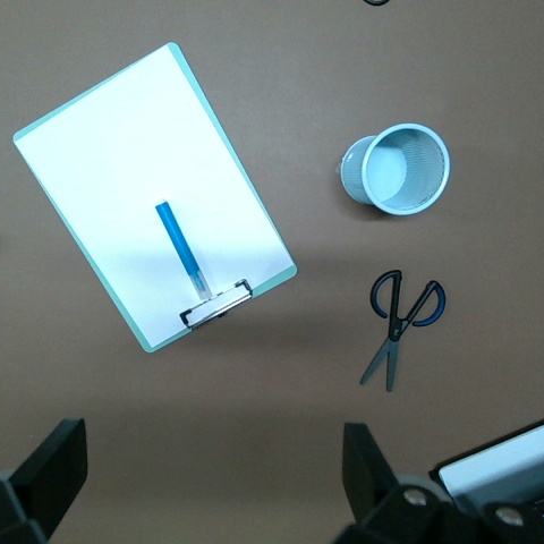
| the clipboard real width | 22.0 centimeters |
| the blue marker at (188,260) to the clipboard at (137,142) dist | 15.1 centimeters |
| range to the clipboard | 51.7 centimeters |
